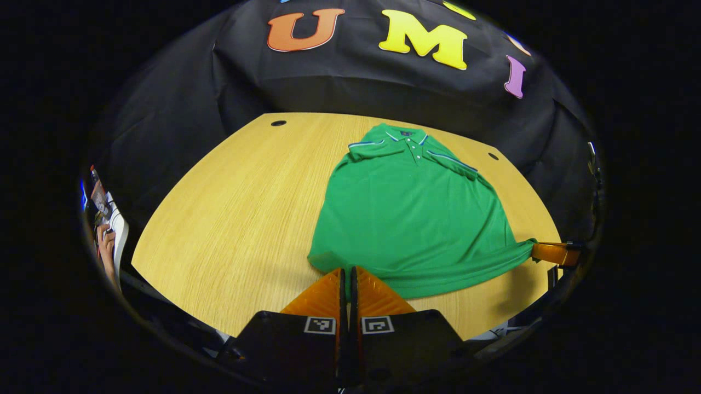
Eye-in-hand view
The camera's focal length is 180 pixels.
Measured from the camera, the green polo shirt at 416,218 is 0.245 m away.
Measured from the camera, pixel 342,255 is 0.200 m away.
Measured from the camera, pixel 421,215 is 0.248 m away.
Measured from the camera, pixel 314,151 is 0.371 m away.
Measured from the camera, pixel 467,93 is 0.425 m away.
